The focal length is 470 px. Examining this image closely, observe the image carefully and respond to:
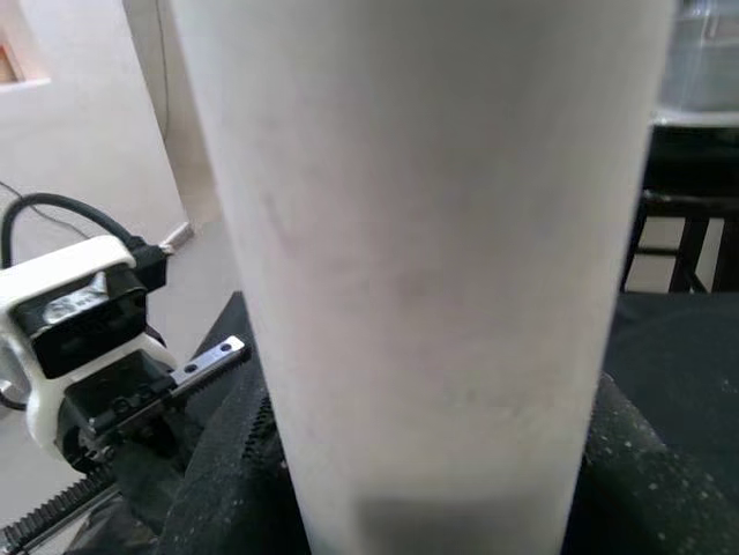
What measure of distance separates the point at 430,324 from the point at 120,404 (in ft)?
0.596

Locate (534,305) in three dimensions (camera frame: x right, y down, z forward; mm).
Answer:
(17, 4, 50)

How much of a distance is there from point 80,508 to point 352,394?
0.744 ft

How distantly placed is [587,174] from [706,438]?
0.352 meters

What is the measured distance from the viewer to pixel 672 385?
352mm

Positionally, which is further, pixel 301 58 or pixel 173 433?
pixel 173 433

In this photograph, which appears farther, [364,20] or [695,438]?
[695,438]

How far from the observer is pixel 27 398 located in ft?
0.681

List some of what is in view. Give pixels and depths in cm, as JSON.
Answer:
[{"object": "leg", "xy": [427, 266], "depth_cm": 4.7}]

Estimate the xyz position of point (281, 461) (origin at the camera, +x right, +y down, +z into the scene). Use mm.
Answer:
(-13, 26, 64)

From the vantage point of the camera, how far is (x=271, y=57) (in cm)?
4.1

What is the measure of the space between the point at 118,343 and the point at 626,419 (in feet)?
0.630

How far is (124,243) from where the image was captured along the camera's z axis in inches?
8.11

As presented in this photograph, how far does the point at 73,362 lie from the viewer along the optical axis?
18.5 cm

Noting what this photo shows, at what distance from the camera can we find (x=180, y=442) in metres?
0.204

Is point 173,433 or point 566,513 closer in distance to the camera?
point 566,513

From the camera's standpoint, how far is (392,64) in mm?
39

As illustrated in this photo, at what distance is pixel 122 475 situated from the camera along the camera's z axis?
196 mm
